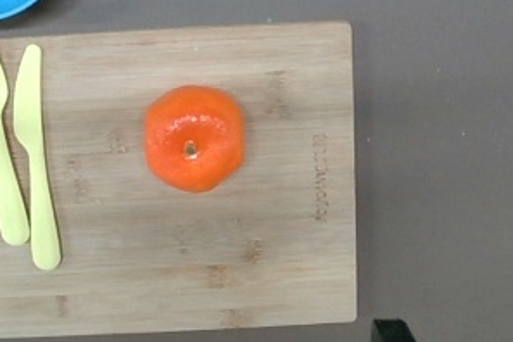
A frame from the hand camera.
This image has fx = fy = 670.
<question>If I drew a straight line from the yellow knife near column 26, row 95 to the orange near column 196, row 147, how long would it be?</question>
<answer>About 14.1 centimeters.</answer>
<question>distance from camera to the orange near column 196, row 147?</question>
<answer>About 45.1 centimeters.</answer>
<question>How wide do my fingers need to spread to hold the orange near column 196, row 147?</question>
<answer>About 6.7 centimeters.</answer>
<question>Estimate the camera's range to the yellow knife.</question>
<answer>About 50.0 centimeters.</answer>
